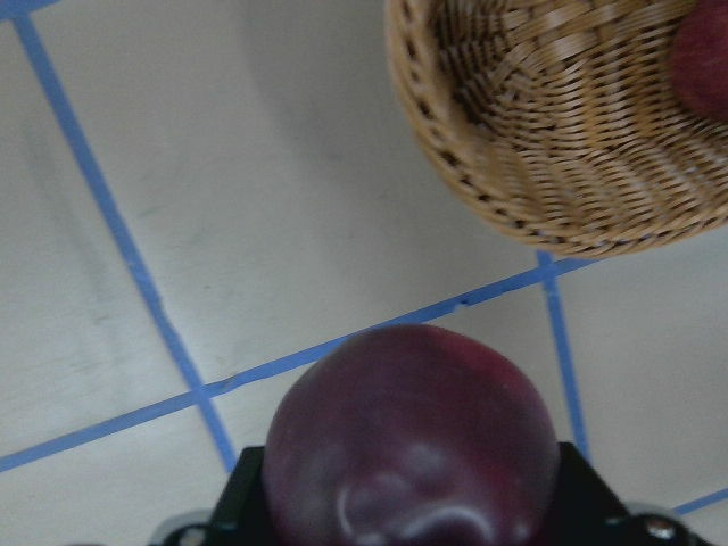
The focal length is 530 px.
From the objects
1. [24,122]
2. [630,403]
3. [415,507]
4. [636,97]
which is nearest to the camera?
[415,507]

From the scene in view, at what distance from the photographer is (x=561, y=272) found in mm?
342

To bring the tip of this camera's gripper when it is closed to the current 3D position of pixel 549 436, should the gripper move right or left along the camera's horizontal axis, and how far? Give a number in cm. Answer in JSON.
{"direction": "right", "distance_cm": 3.4}

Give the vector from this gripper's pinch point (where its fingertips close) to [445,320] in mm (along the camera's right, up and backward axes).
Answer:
(39, 27, -182)

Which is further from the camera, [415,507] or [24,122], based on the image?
[24,122]

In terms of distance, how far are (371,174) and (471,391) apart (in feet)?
0.670

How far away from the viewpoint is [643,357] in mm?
371

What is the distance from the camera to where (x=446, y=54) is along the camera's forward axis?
0.290 metres

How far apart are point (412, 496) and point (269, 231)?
225 mm

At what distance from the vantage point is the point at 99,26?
0.879 feet

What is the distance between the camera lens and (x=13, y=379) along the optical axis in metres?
0.319

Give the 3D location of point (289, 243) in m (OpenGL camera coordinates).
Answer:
(-0.046, 0.017, -0.314)

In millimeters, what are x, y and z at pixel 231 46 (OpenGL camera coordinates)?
(-71, 119, -278)

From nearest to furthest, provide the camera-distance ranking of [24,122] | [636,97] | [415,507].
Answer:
[415,507] → [24,122] → [636,97]

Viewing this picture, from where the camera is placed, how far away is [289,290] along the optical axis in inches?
12.72

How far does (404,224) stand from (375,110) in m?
0.068

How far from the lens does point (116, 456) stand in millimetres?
344

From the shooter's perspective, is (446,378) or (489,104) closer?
(446,378)

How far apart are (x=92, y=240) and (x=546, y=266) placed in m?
0.274

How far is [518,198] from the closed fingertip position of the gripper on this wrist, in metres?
0.157

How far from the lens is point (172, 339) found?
0.324m

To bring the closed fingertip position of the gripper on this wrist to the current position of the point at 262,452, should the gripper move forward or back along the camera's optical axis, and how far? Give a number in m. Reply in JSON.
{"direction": "back", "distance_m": 0.018}

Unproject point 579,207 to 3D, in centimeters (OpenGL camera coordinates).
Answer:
(11.4, 3.5, -28.4)

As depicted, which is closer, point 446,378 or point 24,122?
point 446,378

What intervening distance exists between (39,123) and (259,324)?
0.531ft

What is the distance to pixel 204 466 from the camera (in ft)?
1.161

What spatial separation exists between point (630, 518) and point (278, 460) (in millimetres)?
78
